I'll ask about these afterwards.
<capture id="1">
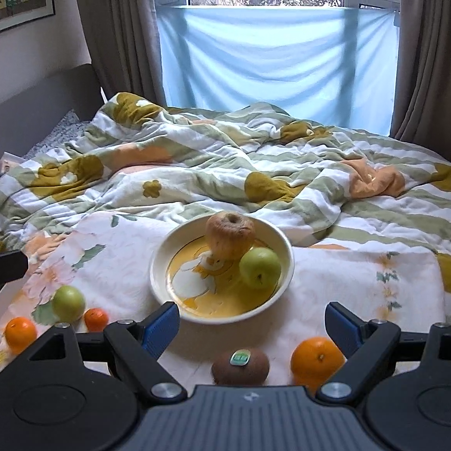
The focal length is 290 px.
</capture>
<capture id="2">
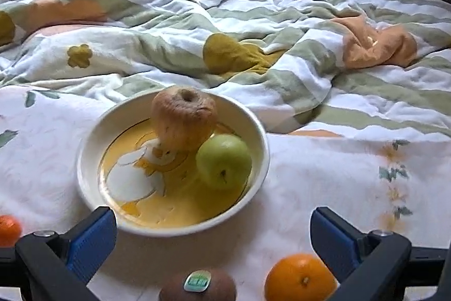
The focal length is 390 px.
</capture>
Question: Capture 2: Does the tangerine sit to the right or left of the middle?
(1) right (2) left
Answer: (1) right

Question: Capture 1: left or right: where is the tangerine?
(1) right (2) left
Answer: (1) right

